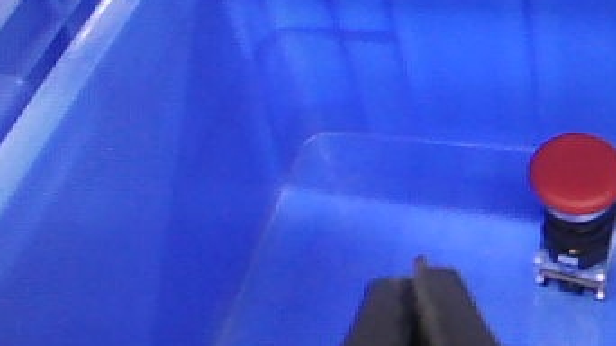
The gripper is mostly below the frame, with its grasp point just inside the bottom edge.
(1) What lateral correction lines the TCP up with the red button at pixel column 577, row 172, in inches? Roughly is fine.
Solution: right: 3
(2) If the hand keeps moving straight where it points, how far until the fingertips are level with the red button at pixel column 577, row 172, in inches? Roughly is fine. Just the number.
Solution: 8
(3) How close are the fingertips to the blue crate at pixel column 305, row 100, distance-wise, in inches? Roughly is fine. Just the number.
Solution: 14
